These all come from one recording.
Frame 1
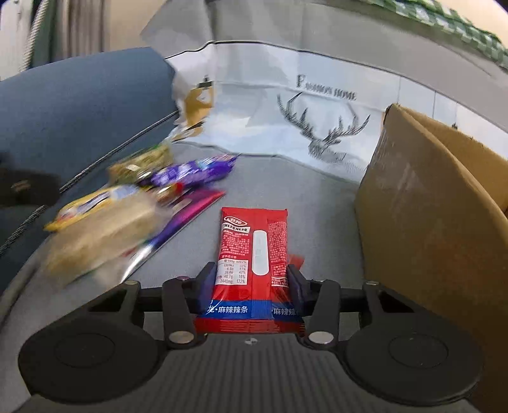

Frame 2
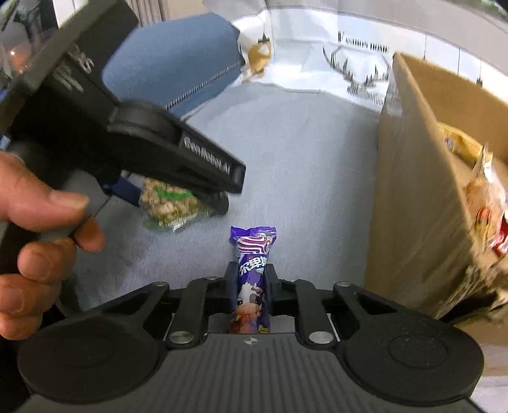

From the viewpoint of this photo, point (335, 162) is 269 mm away.
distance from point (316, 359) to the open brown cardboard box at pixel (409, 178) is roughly 123 mm
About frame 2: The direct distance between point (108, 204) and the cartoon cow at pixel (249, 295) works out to 220 mm.
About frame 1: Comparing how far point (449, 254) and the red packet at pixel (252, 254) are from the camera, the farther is the red packet at pixel (252, 254).
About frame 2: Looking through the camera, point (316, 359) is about 48 mm away.
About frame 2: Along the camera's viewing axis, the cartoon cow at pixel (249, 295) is 118 mm out.
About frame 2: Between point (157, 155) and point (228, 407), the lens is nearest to point (228, 407).
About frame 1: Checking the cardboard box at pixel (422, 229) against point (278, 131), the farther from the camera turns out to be point (278, 131).
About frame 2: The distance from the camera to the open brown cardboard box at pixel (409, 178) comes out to 121 mm.
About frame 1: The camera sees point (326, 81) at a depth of 401 mm.
